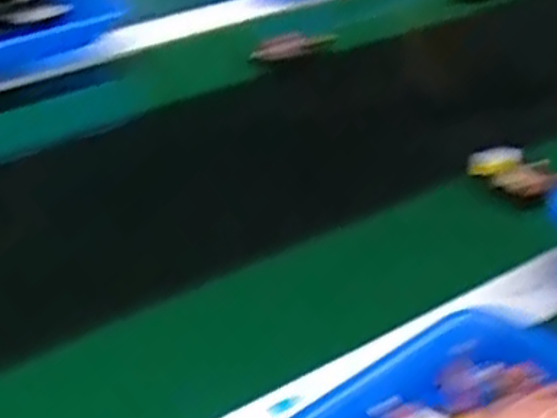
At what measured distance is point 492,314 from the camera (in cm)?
47.8

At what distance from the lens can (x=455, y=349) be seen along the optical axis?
469mm

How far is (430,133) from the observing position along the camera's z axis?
1.192 metres

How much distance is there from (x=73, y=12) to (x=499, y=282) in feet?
1.457

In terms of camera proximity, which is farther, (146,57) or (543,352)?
(146,57)

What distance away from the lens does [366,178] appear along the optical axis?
4.166ft

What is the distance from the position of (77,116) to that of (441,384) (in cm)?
42.6

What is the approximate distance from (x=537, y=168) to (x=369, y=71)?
568 millimetres

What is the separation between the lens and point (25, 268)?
37.97 inches

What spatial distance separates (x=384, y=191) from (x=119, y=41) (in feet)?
1.852

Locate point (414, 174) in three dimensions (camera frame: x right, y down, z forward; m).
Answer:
(0.179, -0.045, 1.243)

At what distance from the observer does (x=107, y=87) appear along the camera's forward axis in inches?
30.89

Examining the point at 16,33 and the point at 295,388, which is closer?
the point at 295,388

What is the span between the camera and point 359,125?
1234mm

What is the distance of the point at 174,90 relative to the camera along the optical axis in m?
0.798

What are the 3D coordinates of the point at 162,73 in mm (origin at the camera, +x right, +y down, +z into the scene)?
(-95, -112, 791)

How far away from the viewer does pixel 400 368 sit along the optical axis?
1.481 feet

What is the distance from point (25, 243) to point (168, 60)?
11.03 inches

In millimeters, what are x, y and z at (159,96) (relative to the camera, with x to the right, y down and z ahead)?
(-98, -93, 795)

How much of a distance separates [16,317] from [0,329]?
0.078 ft

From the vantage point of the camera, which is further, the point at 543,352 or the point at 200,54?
the point at 200,54
